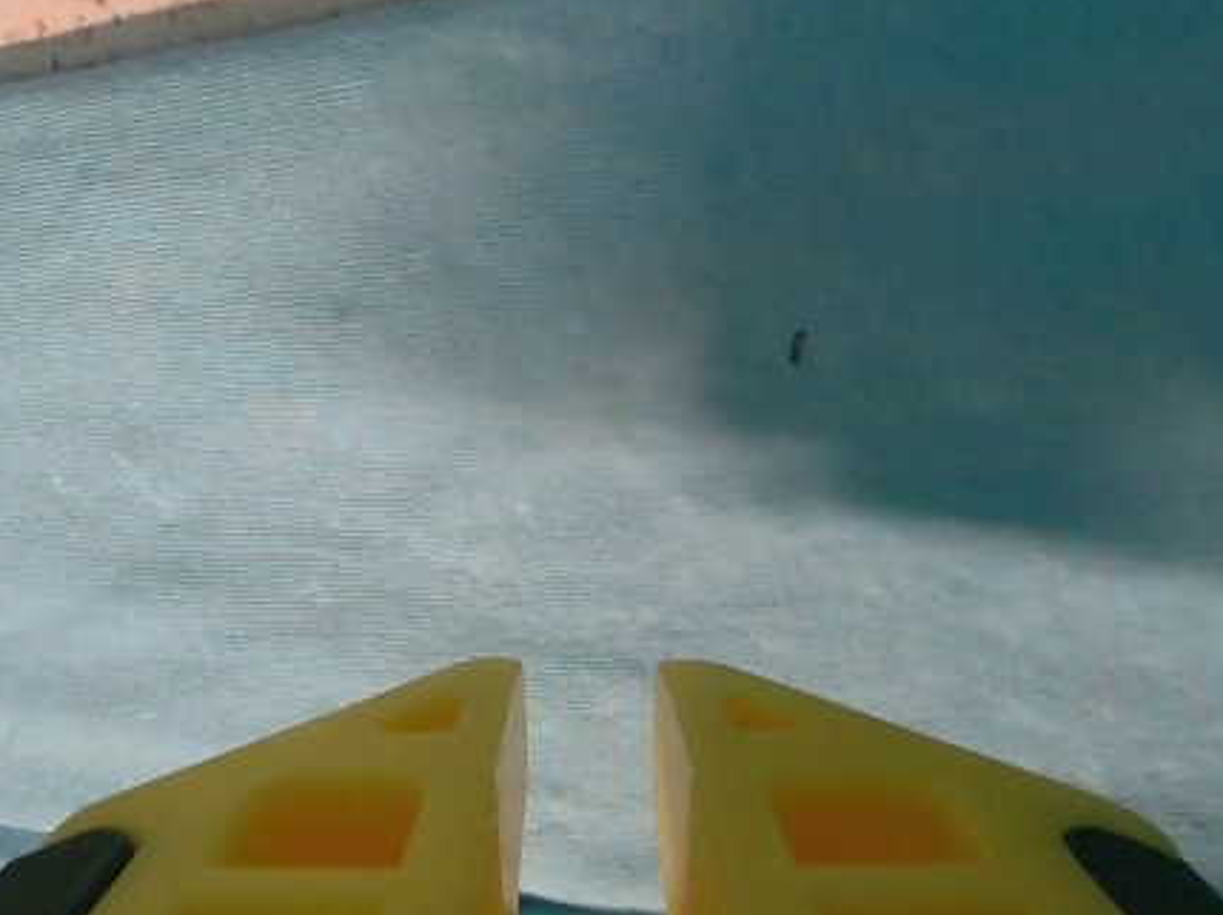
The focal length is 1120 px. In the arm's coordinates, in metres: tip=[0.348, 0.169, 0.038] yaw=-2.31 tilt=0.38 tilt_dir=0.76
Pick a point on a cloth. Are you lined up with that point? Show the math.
Cloth: pixel (126, 414)
Spot straight below the gripper: (674, 546)
Error right in the image ≈ -0.068 m
Error up in the image ≈ 0.003 m
Image right, in the arm's axes = (cos(yaw), sin(yaw)) = (cos(-2.31), sin(-2.31)) = (-0.674, -0.739)
Image up, in the arm's axes = (-sin(yaw), cos(yaw)) = (0.739, -0.674)
Move = error right × image right + error up × image up = -0.068 × (-0.674, -0.739) + 0.003 × (0.739, -0.674) = (0.048, 0.048) m
Target = tip + move = (0.348, 0.169) + (0.048, 0.048) = (0.396, 0.217) m
Length of the move = √(0.048² + 0.048²) = 0.068 m
Lined up (within 0.02 m)? 0.068 ≥ 0.02, so no
